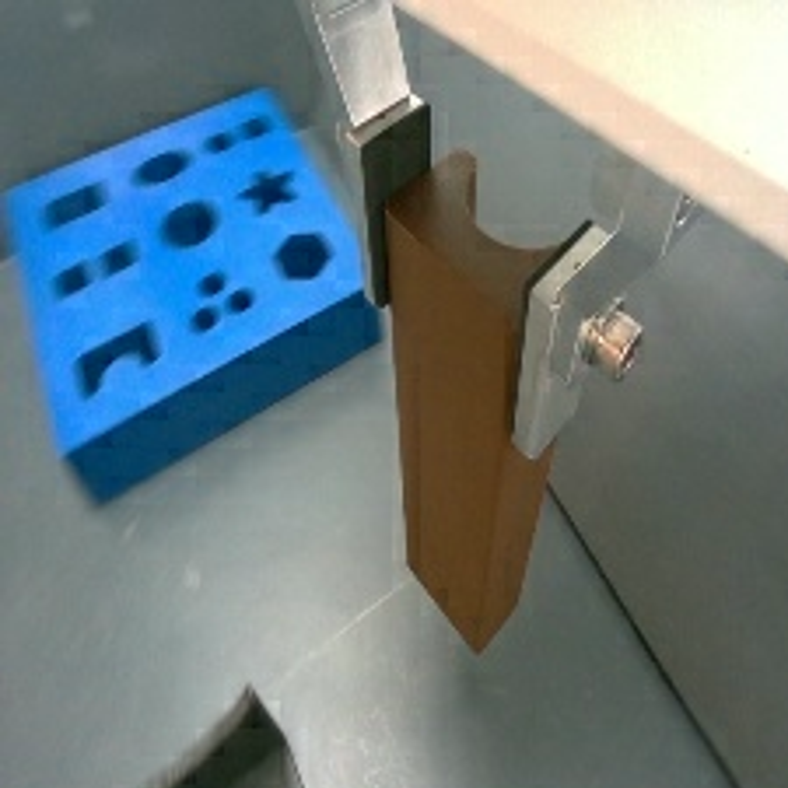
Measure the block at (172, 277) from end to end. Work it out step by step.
True span ≈ 23.3 cm
Edge pixels: (109, 150), (243, 419)
Span in the image = √((243 - 109)² + (419 - 150)²) = 301 px
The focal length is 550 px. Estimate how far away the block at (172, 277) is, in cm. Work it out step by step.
Distance from the camera = focal length · true span / span in the image = 550 · 23.3 / 301 = 42.6 cm
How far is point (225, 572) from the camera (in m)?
0.360
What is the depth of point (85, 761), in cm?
31.0
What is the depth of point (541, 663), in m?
0.337
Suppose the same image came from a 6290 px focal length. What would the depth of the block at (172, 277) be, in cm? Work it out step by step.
Distance from the camera = focal length · true span / span in the image = 6290 · 23.3 / 301 = 486.9 cm
